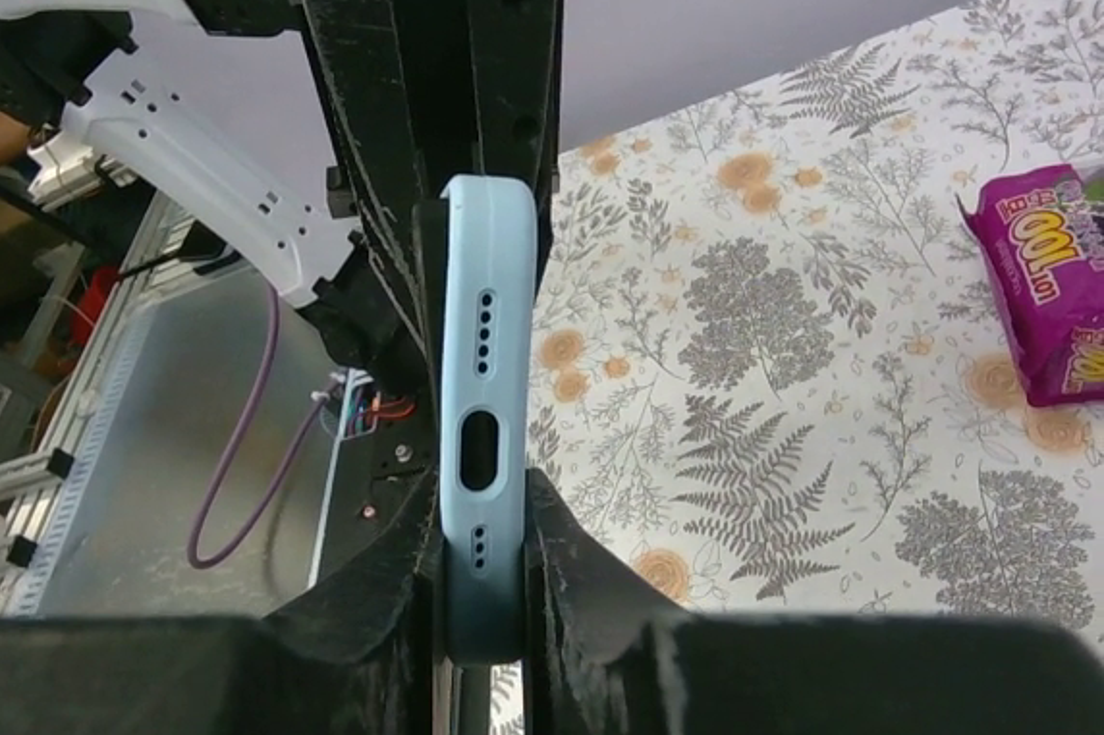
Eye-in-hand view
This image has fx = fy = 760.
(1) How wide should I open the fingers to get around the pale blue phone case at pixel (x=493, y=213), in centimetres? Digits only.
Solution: 1.1
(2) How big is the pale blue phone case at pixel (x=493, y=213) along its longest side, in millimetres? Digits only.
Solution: 68
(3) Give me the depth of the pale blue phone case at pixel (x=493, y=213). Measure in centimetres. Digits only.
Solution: 10.2
